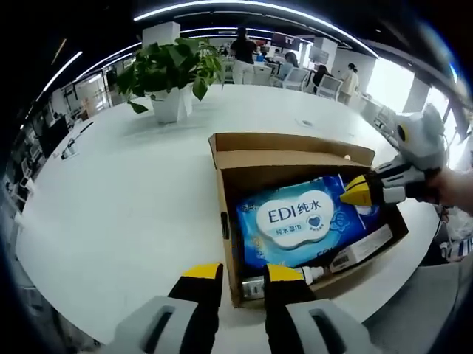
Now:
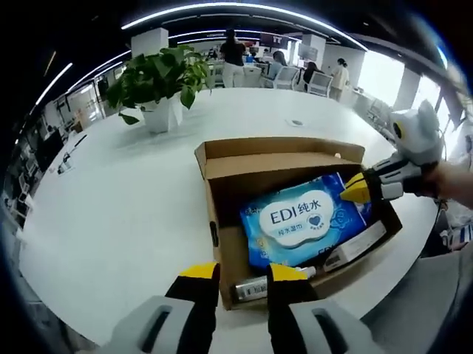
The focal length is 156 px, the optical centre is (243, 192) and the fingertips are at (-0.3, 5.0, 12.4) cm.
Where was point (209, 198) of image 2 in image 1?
[221, 188]
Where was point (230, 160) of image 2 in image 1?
[240, 153]
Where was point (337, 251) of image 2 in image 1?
[345, 251]
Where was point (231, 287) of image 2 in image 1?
[238, 284]
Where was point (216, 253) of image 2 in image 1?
[226, 245]
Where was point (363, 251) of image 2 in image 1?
[371, 254]
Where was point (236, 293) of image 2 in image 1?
[243, 290]
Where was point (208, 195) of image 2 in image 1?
[219, 185]
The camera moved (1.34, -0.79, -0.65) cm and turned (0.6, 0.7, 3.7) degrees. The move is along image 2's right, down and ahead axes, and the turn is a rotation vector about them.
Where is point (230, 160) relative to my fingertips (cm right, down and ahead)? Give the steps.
Same point in image 1: (240, 153)
Lens distortion: small
Corrected for the turn = (240, 153) rotated by (-0.6, -0.7, -3.7) degrees = (236, 155)
Shift in x = 236 − 230 = 6 px, too small to triangulate
Depth by eye ≈ 29.8 cm
Right of the camera = (x − centre x) × depth / focal length = (230 − 243) × 29.8 / 156 = -2.5 cm
Down from the camera = (y − centre y) × depth / focal length = (160 − 192) × 29.8 / 156 = -6.1 cm
Offset = (right, down, depth) − fingertips = (-2.5, -6.1, 29.8) − (-0.3, 5.0, 12.4) = (-2.2, -11.1, 17.4) cm
If I closed now, would that point be between the fingertips? no
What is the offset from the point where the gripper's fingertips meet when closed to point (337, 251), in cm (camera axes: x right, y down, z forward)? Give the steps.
Same point in image 1: (345, 251)
Lens distortion: too large to triangulate
Depth by eye ≈ 17.1 cm
Right of the camera ≈ 12.5 cm
Down from the camera ≈ 7.9 cm
Offset = (right, down, depth) − fingertips = (12.5, 7.9, 17.1) − (-0.3, 5.0, 12.4) = (12.8, 2.9, 4.7) cm
If I closed now, would that point be between the fingertips? no
